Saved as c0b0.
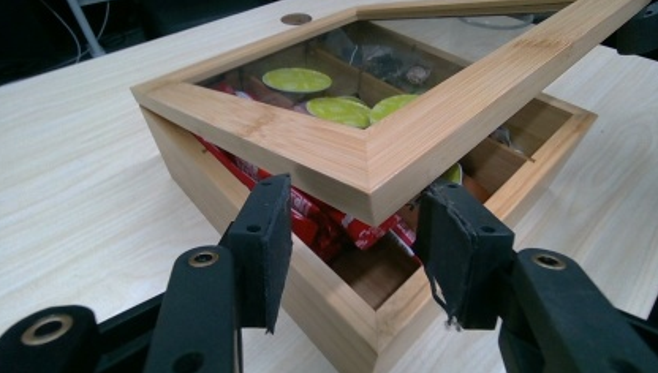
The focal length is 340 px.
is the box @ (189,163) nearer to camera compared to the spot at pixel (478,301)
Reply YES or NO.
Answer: NO.
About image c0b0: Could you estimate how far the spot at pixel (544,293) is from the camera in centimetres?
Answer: 5.7
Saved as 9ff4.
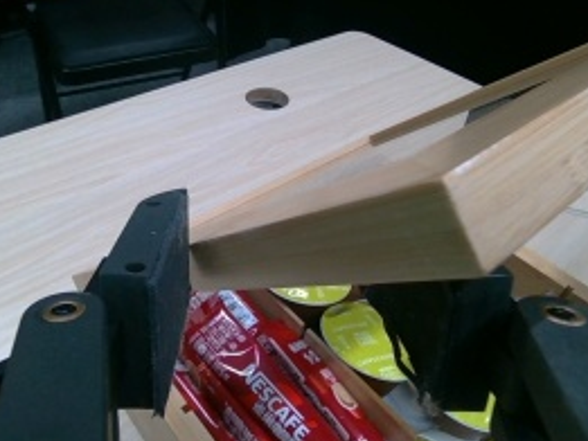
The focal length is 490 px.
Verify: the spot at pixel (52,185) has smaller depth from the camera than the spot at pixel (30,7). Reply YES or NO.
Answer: YES.
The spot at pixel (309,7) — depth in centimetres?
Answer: 163.9
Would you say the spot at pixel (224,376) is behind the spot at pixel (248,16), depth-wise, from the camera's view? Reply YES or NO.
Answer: NO.
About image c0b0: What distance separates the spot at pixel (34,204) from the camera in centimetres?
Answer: 27.5
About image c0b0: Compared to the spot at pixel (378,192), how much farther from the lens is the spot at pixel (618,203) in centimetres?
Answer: 19.0
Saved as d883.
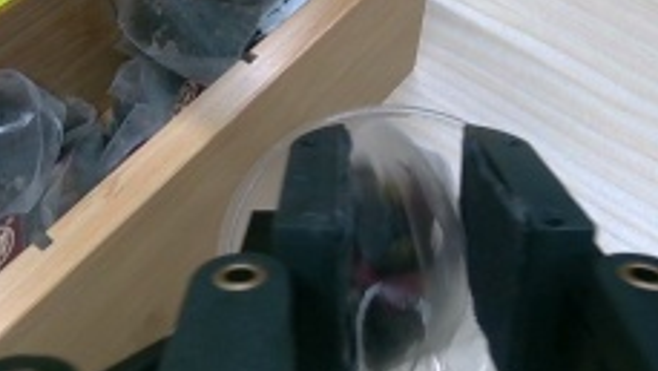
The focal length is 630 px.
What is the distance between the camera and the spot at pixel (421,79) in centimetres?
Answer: 26.4
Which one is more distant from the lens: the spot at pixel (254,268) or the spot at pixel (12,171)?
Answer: spot at pixel (12,171)
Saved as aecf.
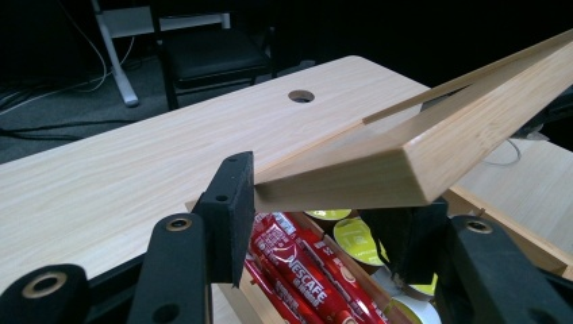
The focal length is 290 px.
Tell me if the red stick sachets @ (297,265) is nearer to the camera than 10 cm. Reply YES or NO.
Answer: NO.
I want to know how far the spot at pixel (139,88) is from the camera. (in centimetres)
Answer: 179.2
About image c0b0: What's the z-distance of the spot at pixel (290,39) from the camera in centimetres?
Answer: 29.9
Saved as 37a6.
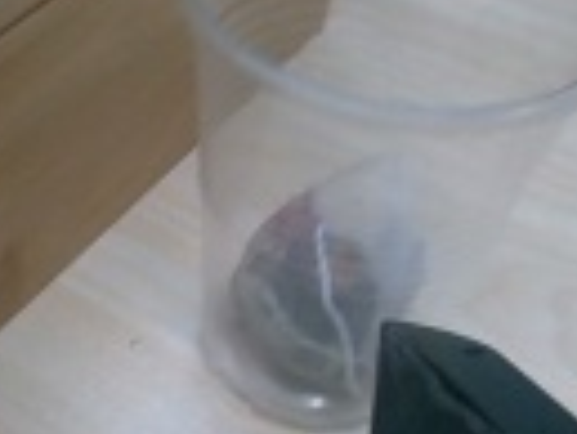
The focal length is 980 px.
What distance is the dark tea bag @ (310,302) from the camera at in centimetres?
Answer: 17.9
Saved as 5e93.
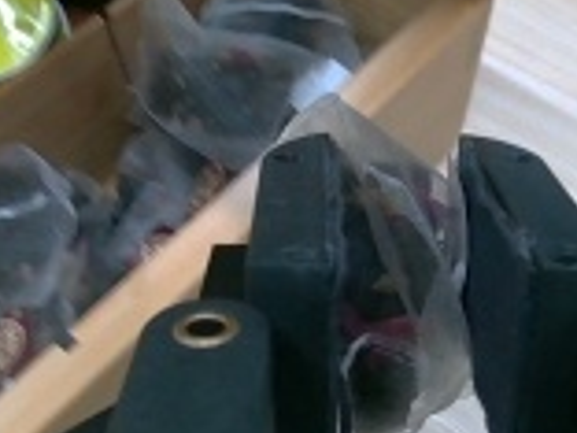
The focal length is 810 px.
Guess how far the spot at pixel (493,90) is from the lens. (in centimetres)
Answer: 30.7
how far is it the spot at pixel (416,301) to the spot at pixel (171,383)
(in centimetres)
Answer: 3.6
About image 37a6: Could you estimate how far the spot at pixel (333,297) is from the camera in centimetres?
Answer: 17.7
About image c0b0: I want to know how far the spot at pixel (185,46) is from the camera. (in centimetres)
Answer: 47.4
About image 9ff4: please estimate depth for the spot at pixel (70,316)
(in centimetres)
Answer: 6.9
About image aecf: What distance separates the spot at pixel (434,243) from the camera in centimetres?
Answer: 7.7
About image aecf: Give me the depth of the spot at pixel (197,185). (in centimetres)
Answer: 37.4
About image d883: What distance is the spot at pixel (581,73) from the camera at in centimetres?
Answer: 26.4
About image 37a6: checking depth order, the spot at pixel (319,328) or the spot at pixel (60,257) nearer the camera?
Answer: spot at pixel (319,328)
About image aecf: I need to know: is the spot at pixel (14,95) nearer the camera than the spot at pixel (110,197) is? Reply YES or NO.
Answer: NO.
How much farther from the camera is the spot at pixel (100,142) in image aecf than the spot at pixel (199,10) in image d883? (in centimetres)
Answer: 24.2
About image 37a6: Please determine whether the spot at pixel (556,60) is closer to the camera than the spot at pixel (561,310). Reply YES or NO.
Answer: YES.
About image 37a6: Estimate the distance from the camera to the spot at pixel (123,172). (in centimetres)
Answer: 23.6
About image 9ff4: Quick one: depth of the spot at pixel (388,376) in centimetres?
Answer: 23.2
